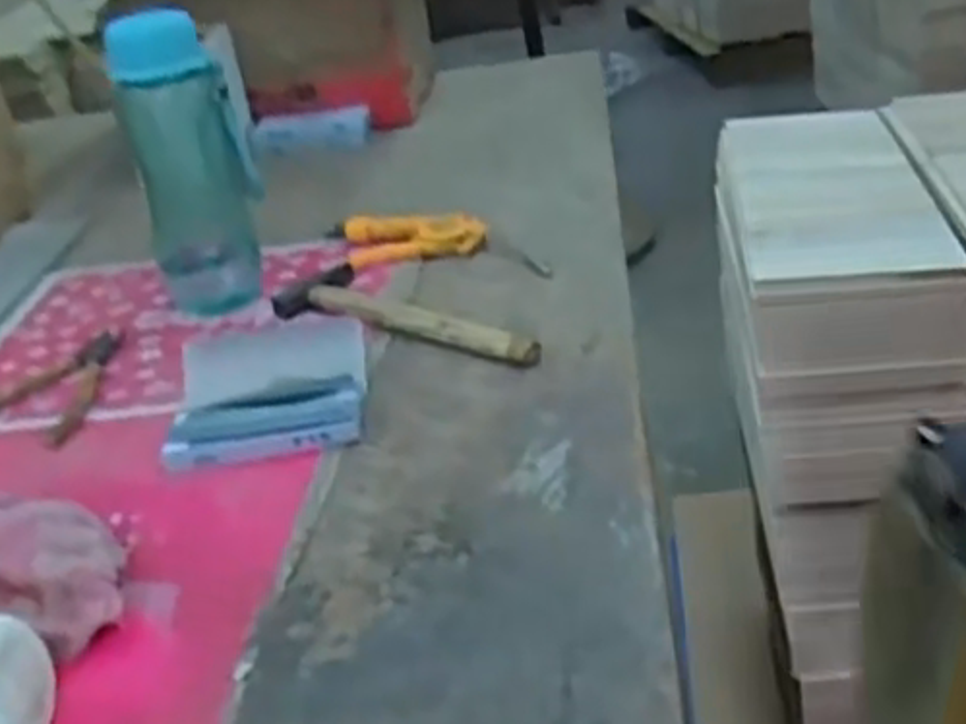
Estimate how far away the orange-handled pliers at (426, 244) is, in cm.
103.2
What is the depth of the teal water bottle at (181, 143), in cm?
95.2
